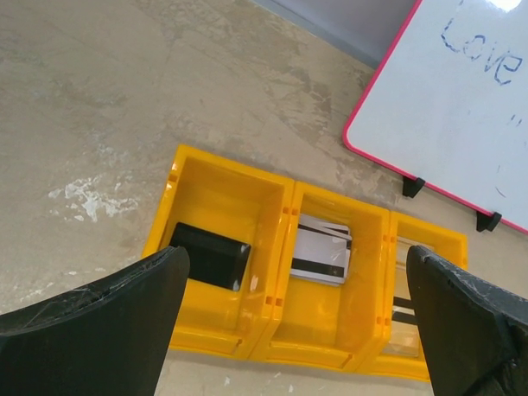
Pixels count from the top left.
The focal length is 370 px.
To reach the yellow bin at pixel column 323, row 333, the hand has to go right.
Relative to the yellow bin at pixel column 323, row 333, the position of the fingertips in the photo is higher.
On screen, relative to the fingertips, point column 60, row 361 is lower.
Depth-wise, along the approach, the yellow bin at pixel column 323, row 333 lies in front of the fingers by 8.9cm.
